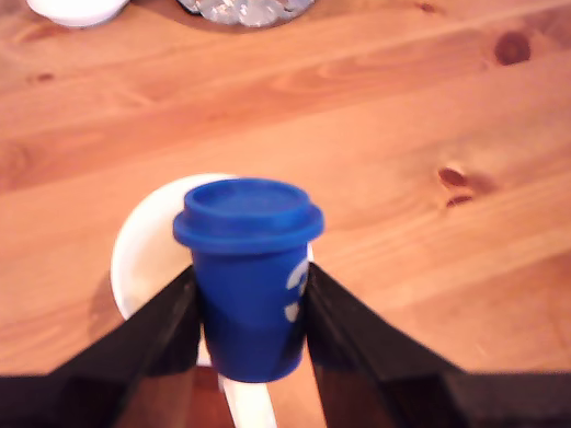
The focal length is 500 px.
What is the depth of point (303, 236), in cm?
10.1
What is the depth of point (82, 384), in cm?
6.2
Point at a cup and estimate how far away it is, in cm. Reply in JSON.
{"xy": [247, 230], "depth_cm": 9.9}
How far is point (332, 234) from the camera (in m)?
0.294
